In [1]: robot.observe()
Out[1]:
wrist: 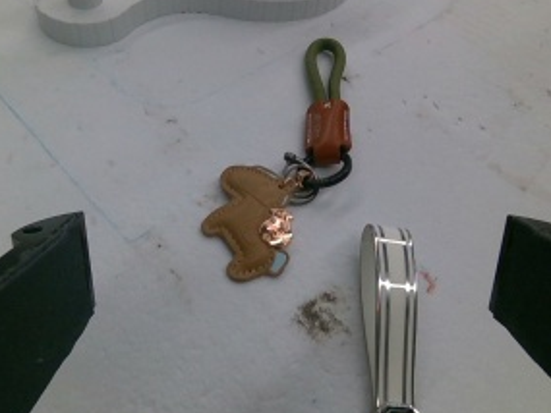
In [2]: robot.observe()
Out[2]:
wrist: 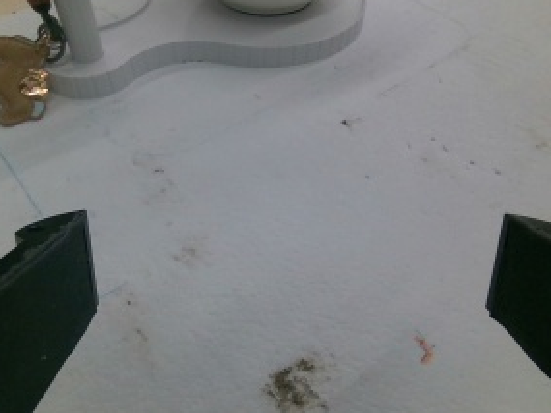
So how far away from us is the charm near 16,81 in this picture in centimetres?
Its depth is about 23 cm.

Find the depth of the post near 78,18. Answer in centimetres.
Around 23 cm.

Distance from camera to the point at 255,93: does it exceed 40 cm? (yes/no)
No.

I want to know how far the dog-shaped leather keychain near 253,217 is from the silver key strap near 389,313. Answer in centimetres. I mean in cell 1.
~7 cm

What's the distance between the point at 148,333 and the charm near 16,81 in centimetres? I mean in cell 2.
The distance is about 17 cm.

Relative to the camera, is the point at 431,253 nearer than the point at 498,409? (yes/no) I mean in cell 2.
No.

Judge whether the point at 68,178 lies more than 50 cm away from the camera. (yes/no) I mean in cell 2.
No.

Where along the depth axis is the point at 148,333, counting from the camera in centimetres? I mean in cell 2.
17 cm from the camera.

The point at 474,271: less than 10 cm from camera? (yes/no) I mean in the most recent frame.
No.

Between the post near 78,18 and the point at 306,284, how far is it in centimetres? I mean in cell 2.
They're about 20 cm apart.

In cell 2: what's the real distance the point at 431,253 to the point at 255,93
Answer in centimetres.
Just about 14 cm.

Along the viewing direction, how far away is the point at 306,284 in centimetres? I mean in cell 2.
Depth: 19 cm.

